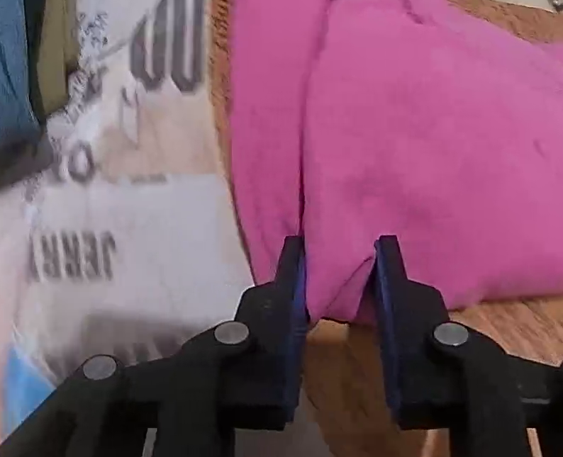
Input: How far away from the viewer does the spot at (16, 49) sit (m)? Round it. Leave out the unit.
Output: 0.14
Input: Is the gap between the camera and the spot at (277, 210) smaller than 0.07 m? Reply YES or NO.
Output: NO
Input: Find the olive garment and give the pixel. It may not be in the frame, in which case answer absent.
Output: (57, 19)
